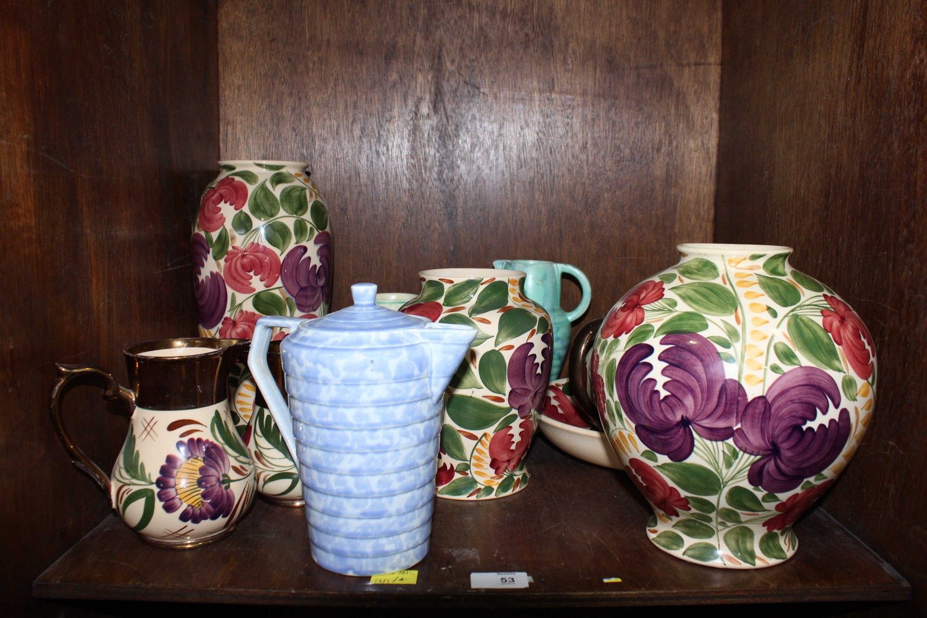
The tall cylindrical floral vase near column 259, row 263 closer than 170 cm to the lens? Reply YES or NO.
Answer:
YES
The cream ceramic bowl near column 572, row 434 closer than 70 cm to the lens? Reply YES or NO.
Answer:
NO
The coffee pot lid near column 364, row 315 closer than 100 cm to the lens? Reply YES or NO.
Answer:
YES
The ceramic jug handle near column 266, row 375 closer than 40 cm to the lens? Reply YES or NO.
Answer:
NO
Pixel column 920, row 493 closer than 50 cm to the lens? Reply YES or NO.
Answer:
NO
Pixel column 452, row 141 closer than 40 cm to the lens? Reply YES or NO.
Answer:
NO
